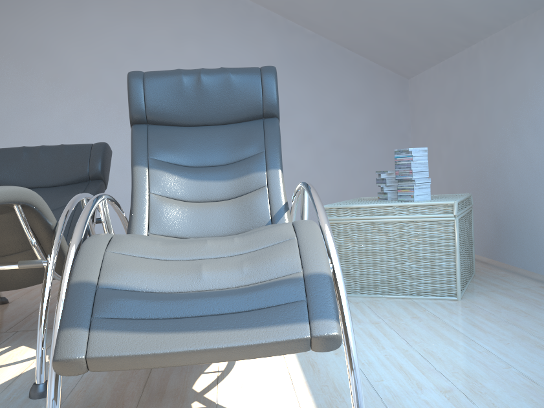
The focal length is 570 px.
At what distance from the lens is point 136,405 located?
182cm

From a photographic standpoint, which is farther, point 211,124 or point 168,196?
point 211,124

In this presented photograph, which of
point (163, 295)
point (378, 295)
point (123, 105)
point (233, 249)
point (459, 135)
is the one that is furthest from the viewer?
point (123, 105)

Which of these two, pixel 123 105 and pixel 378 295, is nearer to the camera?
pixel 378 295

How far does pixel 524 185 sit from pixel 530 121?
0.38 metres

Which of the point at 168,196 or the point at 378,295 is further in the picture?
the point at 378,295

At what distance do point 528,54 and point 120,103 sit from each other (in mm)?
3373

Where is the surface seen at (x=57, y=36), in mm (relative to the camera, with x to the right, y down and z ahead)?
(-1846, -1445, 5062)

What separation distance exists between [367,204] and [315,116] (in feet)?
7.40

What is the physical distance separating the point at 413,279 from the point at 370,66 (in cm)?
283

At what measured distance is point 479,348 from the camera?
6.96 feet

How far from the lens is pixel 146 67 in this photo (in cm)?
513

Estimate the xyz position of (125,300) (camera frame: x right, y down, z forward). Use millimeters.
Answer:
(-351, 233, 1382)

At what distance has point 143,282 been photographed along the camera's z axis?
148cm

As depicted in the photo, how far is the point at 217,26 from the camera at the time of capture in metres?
5.16

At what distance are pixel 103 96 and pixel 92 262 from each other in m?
3.87

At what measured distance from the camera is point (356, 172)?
5322mm

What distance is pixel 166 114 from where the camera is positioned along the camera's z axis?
2789 millimetres

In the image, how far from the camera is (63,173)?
332cm

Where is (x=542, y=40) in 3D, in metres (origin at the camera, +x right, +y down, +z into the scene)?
(1.46, -0.88, 3.07)

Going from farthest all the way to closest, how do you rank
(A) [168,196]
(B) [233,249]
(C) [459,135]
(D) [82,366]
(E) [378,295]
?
(C) [459,135]
(E) [378,295]
(A) [168,196]
(B) [233,249]
(D) [82,366]

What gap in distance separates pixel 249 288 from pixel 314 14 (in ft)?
12.5

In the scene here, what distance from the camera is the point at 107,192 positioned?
5.15 meters
